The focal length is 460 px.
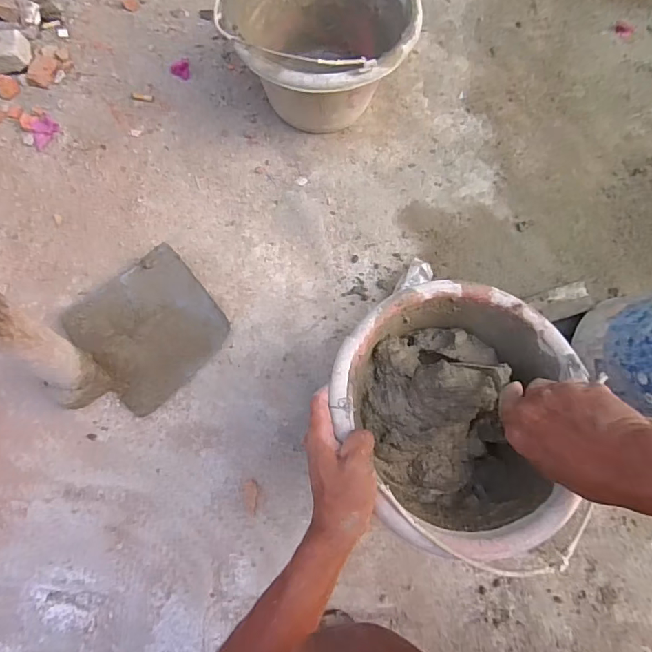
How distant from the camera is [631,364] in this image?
19.68 inches

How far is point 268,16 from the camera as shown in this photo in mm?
639

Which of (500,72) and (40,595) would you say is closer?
(40,595)

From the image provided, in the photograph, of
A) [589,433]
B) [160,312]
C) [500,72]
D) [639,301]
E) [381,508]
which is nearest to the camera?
[589,433]

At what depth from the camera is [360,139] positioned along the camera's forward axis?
70.1 centimetres

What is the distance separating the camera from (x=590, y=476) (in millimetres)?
327

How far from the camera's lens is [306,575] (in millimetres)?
380

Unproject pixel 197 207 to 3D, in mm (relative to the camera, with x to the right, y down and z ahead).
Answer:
(-187, -173, 658)

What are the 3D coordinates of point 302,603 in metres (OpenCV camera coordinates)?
(-0.020, 0.220, 0.377)

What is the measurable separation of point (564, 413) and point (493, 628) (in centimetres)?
34.1

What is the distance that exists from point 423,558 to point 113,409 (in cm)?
41.4

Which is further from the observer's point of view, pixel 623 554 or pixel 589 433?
pixel 623 554

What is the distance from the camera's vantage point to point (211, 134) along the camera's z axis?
68.4cm

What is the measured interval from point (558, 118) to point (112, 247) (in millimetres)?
724

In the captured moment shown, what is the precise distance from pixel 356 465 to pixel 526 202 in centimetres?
49.5

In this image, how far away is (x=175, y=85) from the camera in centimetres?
70.3

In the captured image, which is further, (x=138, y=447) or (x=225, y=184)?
(x=225, y=184)

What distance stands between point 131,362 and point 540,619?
22.47 inches

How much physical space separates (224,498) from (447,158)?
0.58m

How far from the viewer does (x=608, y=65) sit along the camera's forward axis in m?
0.78

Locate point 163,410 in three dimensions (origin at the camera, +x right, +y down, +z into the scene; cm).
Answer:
(-20.4, 10.4, 57.5)

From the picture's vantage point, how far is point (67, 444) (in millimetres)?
558

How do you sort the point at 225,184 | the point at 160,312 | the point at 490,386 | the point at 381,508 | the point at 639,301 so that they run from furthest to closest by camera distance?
the point at 225,184, the point at 160,312, the point at 639,301, the point at 490,386, the point at 381,508
